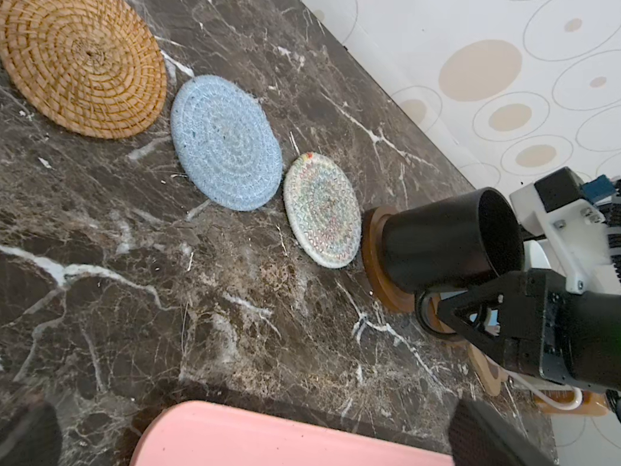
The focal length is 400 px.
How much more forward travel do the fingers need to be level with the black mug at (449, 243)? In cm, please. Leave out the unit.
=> 22.8
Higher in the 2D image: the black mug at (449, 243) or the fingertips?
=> the black mug at (449, 243)
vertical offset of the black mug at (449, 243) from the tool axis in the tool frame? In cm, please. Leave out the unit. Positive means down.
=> 9.8
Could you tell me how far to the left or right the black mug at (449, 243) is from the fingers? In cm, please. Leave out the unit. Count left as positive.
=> -17.1
